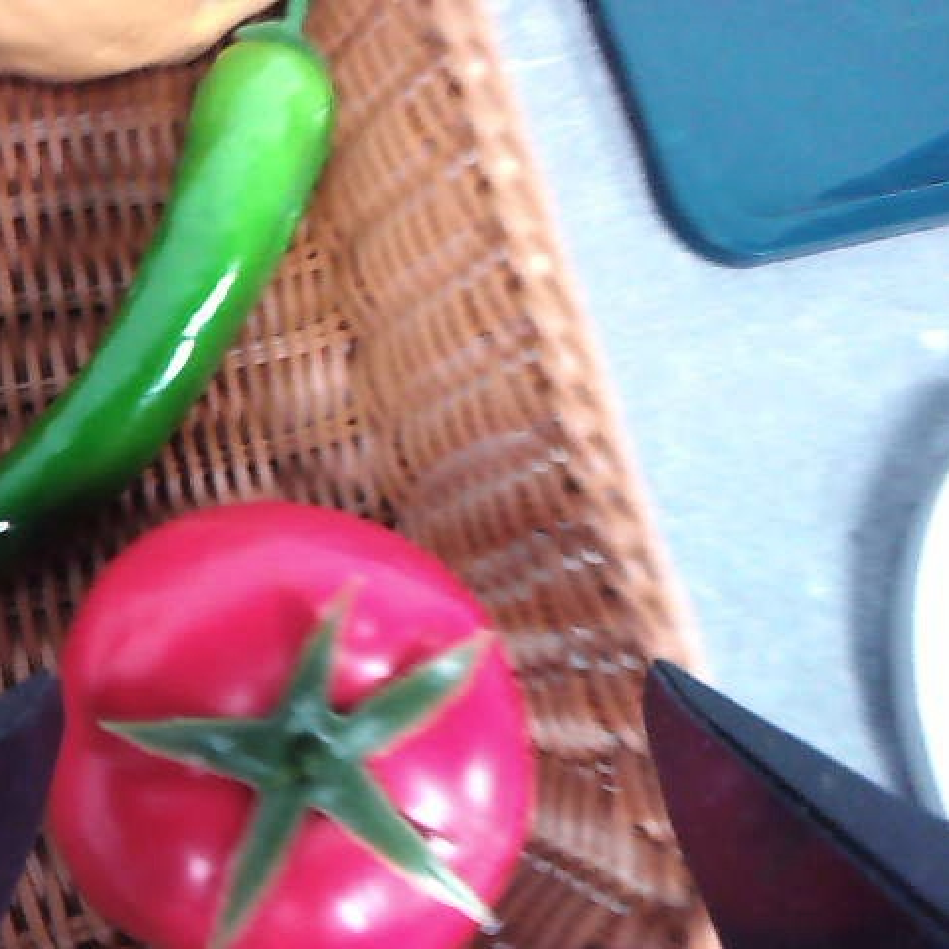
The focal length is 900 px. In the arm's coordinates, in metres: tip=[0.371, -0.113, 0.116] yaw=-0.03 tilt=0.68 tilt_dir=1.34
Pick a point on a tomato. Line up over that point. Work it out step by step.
Tomato: at (297, 726)
Where the gripper would land: (353, 695)
Gap right in the picture ~ -0.008 m
Gap up in the picture ~ -0.004 m
Picture right, in the arm's axes = (cos(yaw), sin(yaw)) = (cos(-0.03), sin(-0.03)) = (1.000, -0.030)
Picture up, in the arm's axes = (-sin(yaw), cos(yaw)) = (0.030, 1.000)
Move = gap right * picture right + gap up * picture up = -0.008 * (1.000, -0.030) + (-0.004) * (0.030, 1.000) = (-0.008, -0.004) m
Goal = tip + move = (0.371, -0.113) + (-0.008, -0.004) = (0.363, -0.117) m
Length of the move = sqrt((-0.008)**2 + (-0.004)**2) = 0.009 m
Lined up to begin with (within 0.02 m)? 0.009 < 0.02, so yes
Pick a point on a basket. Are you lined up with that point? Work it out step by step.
Basket: at (501, 378)
Where the gripper would land: (353, 695)
Gap right in the picture ~ 0.035 m
Gap up in the picture ~ 0.064 m
Picture right, in the arm's axes = (cos(yaw), sin(yaw)) = (cos(-0.03), sin(-0.03)) = (1.000, -0.030)
Picture up, in the arm's axes = (-sin(yaw), cos(yaw)) = (0.030, 1.000)
Move = gap right * picture right + gap up * picture up = 0.035 * (1.000, -0.030) + 0.064 * (0.030, 1.000) = (0.037, 0.063) m
Goal = tip + move = (0.371, -0.113) + (0.037, 0.063) = (0.408, -0.050) m
Length of the move = sqrt(0.037**2 + 0.063**2) = 0.073 m
Lined up (within 0.02 m)? 0.073 >= 0.02, so no
